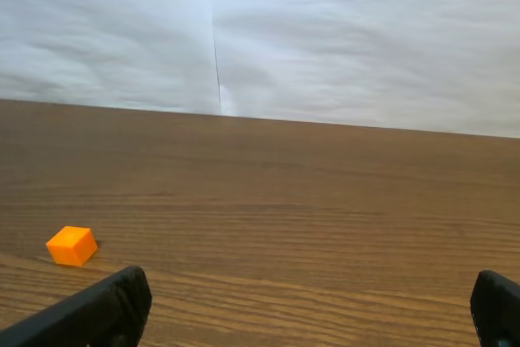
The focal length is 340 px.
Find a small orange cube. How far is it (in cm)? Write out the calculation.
Position in the image: (72, 247)
Edges: (59, 232), (86, 259)
Apparent size = √((86 − 59)² + (259 − 232)²) = 38 px
Actual size ≈ 3.7 cm
Distance = focal length × actual size ÷ apparent size = 340 × 3.7 ÷ 38 = 33.1 cm
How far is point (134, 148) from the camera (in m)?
0.52
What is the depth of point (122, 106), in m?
0.66
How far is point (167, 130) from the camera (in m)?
0.58
